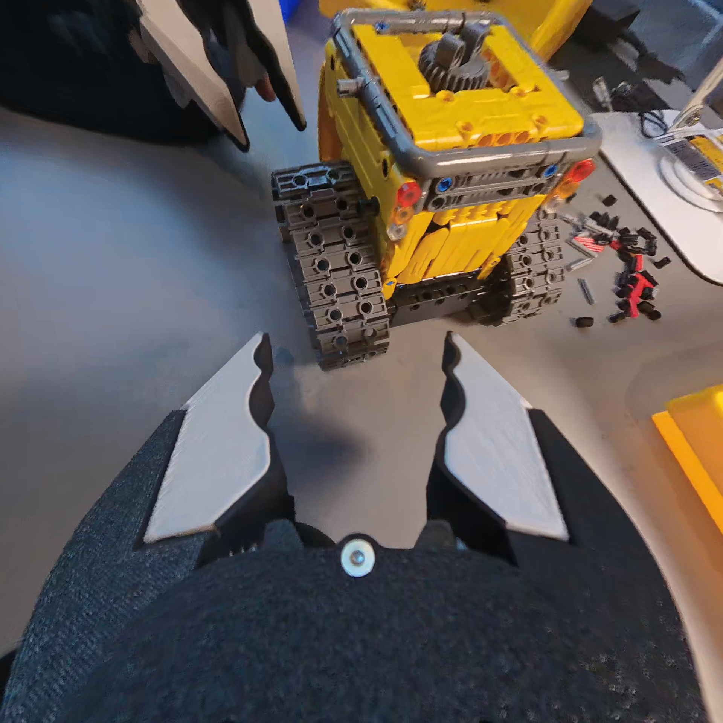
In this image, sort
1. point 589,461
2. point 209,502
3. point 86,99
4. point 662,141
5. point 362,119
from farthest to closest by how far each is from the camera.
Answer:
point 662,141, point 86,99, point 589,461, point 362,119, point 209,502

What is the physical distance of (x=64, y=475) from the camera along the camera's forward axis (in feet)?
0.496

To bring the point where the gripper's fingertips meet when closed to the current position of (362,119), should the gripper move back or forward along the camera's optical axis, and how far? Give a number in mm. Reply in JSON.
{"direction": "back", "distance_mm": 33}

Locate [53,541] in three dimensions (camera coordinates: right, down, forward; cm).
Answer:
(-14.3, 8.4, 14.1)

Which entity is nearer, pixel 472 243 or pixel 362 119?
pixel 362 119

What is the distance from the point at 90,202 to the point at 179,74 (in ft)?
0.371

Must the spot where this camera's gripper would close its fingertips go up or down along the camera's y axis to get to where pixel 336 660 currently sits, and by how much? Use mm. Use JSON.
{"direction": "down", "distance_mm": 55}

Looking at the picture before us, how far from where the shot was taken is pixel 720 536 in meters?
0.180

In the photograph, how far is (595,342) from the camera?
222 millimetres

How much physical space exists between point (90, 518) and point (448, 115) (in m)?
0.152

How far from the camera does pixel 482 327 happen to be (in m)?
0.215

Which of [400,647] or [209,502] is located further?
[209,502]

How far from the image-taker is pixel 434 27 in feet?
0.434

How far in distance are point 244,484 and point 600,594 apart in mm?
69

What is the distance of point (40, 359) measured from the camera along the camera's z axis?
0.170 meters

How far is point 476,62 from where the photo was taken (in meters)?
0.120

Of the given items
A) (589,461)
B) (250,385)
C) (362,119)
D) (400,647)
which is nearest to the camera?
(400,647)

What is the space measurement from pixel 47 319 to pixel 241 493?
20.3cm

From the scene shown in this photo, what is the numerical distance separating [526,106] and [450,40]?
3.6cm

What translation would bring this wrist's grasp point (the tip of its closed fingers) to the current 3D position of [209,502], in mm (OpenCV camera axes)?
(-32, 44, -89)

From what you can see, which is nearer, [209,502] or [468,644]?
[468,644]

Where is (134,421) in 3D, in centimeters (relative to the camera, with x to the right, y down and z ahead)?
(-12.3, 3.3, 16.5)

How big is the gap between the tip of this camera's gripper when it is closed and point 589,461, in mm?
164

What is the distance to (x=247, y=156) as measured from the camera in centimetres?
24.9

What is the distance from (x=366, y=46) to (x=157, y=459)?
15.9 cm

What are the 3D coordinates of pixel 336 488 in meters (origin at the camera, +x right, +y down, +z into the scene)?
(-0.014, 0.069, 0.165)

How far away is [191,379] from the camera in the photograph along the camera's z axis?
0.581 ft
